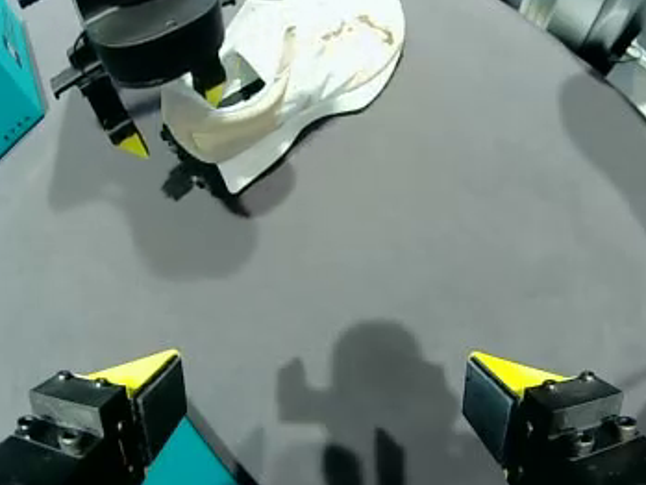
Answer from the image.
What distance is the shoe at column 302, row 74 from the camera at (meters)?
0.306 meters.

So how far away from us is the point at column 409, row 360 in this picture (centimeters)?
29.9 centimeters.

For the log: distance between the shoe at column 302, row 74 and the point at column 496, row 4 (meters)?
0.354 meters.

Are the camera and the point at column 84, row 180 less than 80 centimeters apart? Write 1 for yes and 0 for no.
1

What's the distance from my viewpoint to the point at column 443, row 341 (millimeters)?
302 millimeters.

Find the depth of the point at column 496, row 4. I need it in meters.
0.441 meters.

